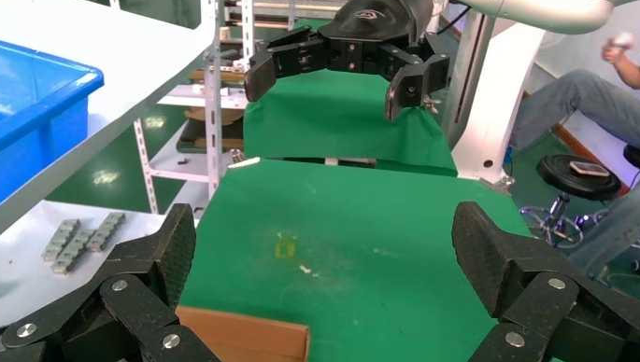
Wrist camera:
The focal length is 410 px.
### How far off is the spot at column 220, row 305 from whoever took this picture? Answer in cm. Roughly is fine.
60

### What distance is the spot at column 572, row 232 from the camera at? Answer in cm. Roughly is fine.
220

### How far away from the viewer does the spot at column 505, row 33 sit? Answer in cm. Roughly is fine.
174

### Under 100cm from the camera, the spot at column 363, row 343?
yes

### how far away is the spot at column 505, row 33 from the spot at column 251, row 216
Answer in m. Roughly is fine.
1.49

